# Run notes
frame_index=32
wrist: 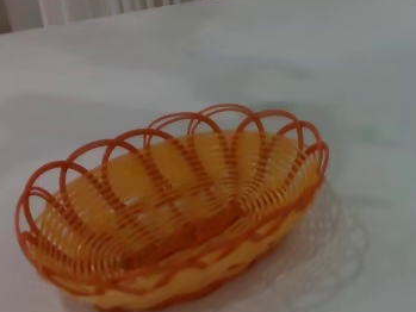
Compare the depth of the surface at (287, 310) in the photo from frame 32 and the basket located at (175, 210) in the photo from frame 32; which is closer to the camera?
the surface at (287, 310) in the photo from frame 32

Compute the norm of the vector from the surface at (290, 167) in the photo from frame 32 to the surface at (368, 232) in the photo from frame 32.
about 6.0 cm

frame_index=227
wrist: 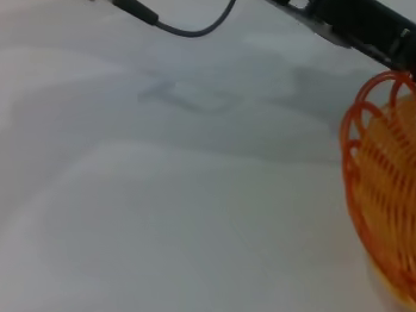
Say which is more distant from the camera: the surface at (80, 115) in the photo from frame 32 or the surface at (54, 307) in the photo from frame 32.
the surface at (80, 115) in the photo from frame 32

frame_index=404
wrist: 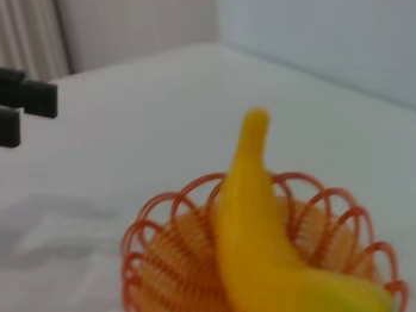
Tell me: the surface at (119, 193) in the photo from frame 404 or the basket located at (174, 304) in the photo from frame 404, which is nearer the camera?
the basket located at (174, 304) in the photo from frame 404

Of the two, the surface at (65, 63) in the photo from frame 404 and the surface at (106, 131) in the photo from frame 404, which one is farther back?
the surface at (65, 63) in the photo from frame 404

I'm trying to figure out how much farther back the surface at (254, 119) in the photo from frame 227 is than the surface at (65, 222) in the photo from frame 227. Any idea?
about 5.4 cm

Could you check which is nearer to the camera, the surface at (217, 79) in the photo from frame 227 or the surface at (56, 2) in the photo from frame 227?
the surface at (217, 79) in the photo from frame 227

